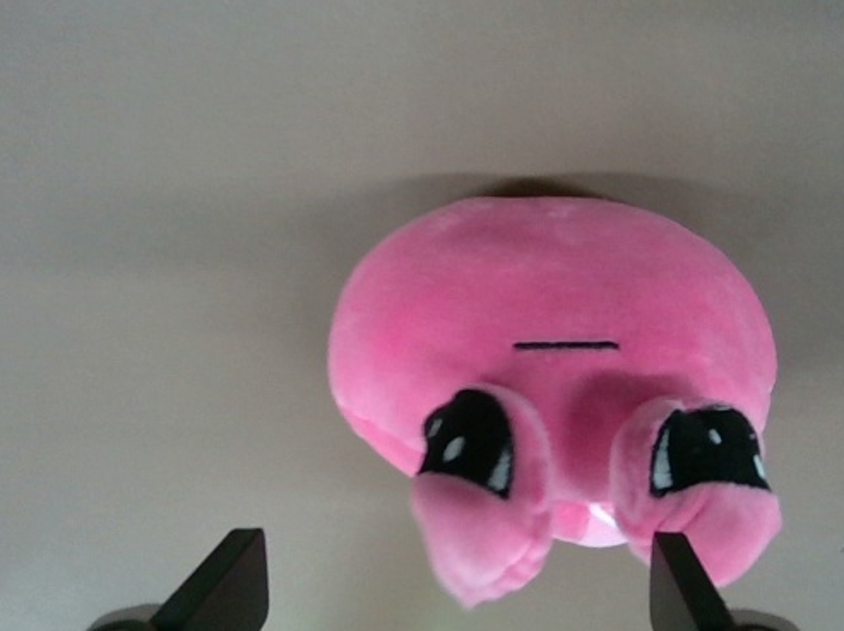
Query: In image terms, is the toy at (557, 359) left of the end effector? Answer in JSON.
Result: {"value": false}
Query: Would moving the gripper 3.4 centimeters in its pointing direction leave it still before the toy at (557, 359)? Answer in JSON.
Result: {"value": true}
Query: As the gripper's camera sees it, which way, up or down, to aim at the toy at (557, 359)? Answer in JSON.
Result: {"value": "up"}
